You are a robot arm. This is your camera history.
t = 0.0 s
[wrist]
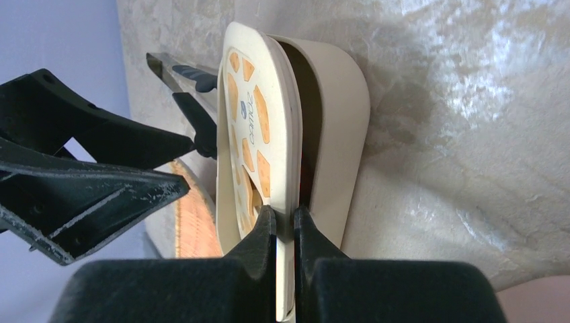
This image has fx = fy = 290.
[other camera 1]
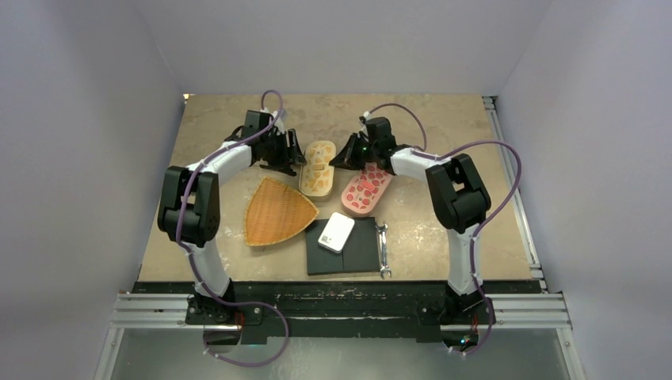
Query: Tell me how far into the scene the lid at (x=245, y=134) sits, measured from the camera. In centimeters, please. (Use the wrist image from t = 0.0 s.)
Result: 16.3cm
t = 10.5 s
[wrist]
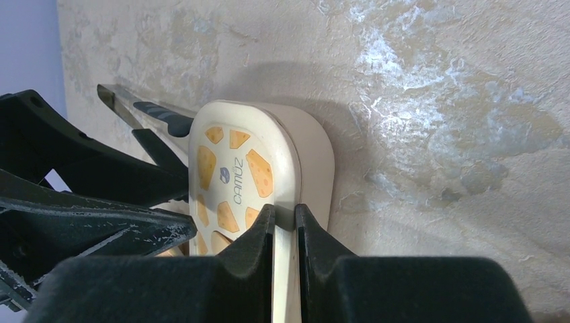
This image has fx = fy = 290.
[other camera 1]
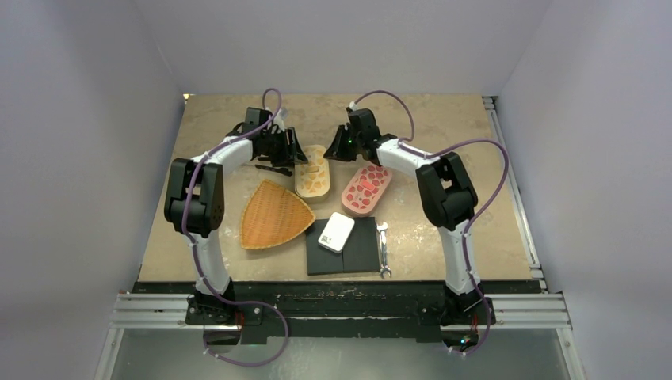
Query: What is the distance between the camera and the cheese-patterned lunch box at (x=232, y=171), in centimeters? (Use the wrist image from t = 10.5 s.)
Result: 16.9cm
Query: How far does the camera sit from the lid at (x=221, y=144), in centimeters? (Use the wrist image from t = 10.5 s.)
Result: 17.2cm
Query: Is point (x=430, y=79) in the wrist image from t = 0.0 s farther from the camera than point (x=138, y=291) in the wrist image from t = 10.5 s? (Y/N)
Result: Y
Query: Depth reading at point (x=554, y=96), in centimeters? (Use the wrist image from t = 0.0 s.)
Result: 10.5cm
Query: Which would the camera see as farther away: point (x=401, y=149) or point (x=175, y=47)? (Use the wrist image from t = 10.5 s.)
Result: point (x=175, y=47)
